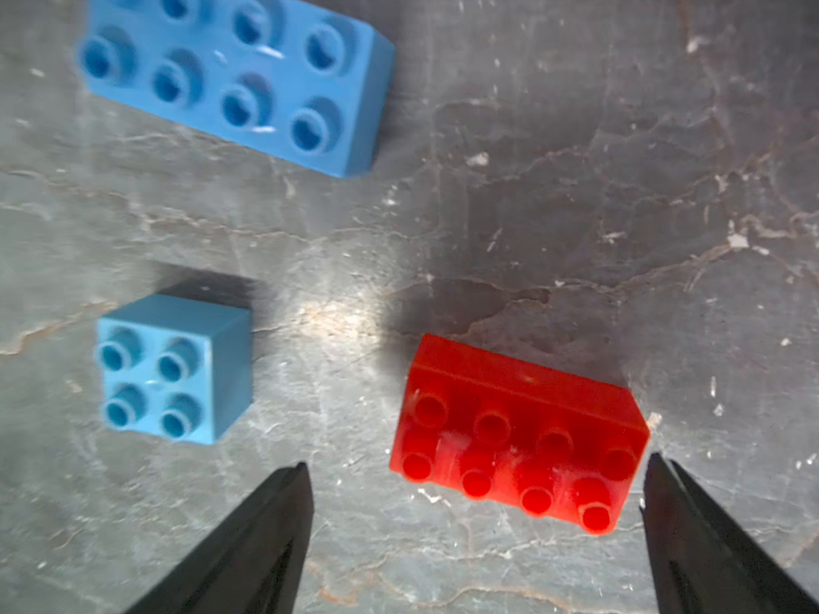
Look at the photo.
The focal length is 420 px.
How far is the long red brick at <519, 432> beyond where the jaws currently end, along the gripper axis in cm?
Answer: 1.6 cm.
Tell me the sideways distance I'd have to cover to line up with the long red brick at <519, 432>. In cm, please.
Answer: Right: 0.7 cm.
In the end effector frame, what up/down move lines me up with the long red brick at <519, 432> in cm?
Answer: Up: 0.4 cm.
